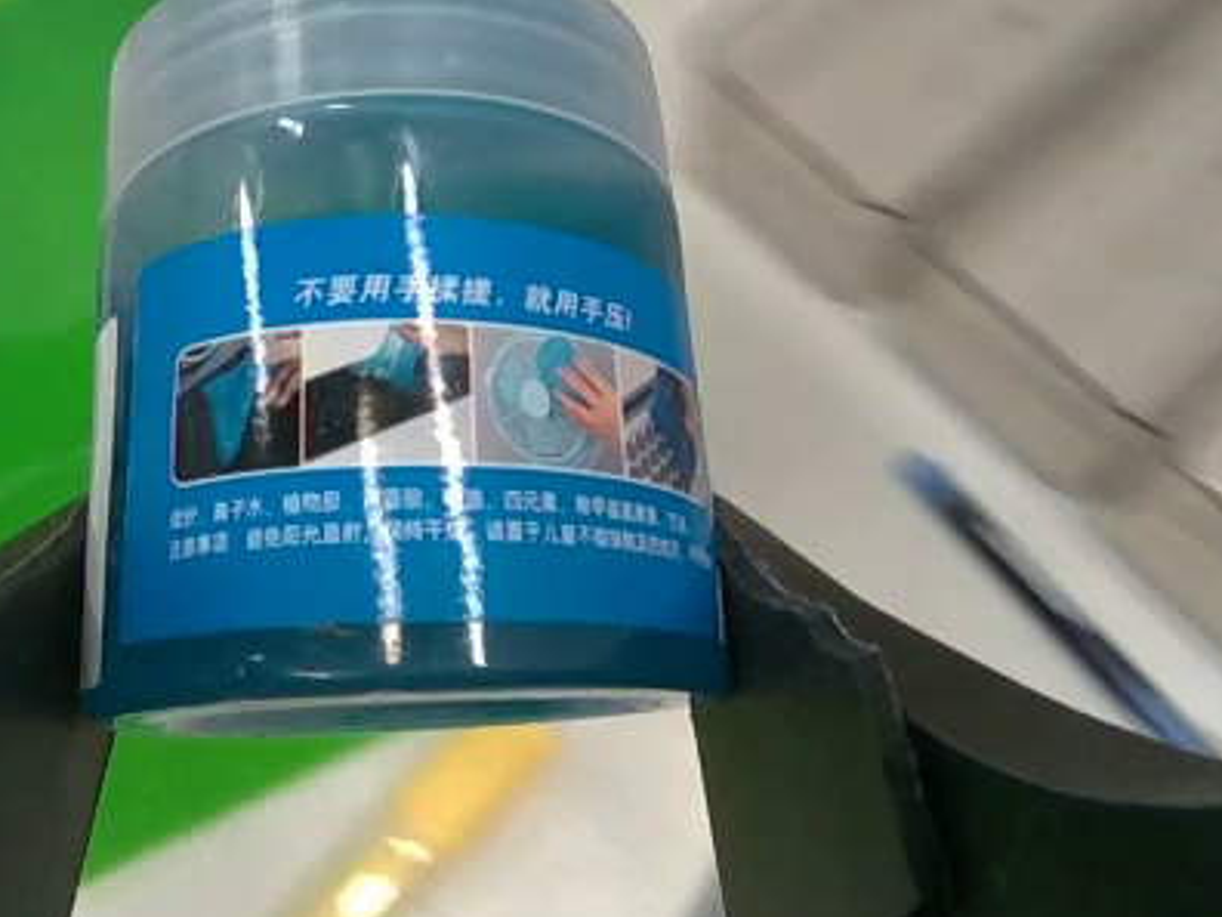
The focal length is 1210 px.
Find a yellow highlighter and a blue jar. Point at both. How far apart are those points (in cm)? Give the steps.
Yellow highlighter: at (479, 770), depth ≈ 31.3 cm
Blue jar: at (405, 489), depth ≈ 9.8 cm
Offset in the image plane ≈ 9.2 cm
Depth offset = 31.3 - 9.8 = 21.5 cm
Distance = √(offset in the image plane² + depth offset²) = √(9.2² + 21.5²) = 23.4 cm
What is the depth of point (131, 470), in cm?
10.8
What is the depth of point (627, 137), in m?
0.120
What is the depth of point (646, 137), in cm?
12.5
